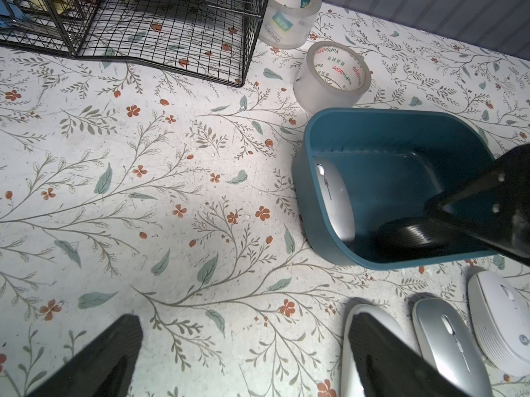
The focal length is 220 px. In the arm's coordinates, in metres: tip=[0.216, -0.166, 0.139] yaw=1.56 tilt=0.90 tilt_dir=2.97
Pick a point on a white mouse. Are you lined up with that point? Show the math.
White mouse: pixel (504, 323)
Where the gripper would land if it went straight down: (214, 311)
Gap right in the image ≈ 0.304 m
Gap up in the image ≈ -0.012 m
Image right, in the arm's axes = (cos(yaw), sin(yaw)) = (cos(1.56), sin(1.56)) = (0.011, 1.000)
Image up, in the arm's axes = (-sin(yaw), cos(yaw)) = (-1.000, 0.011)
Move = gap right * image right + gap up * image up = 0.304 * (0.011, 1.000) + (-0.012) * (-1.000, 0.011) = (0.015, 0.304) m
Goal = tip + move = (0.216, -0.166) + (0.015, 0.304) = (0.231, 0.138) m
Length of the move = sqrt(0.015^2 + 0.304^2) = 0.304 m
Lined up (within 0.02 m)? 0.304 >= 0.02, so no
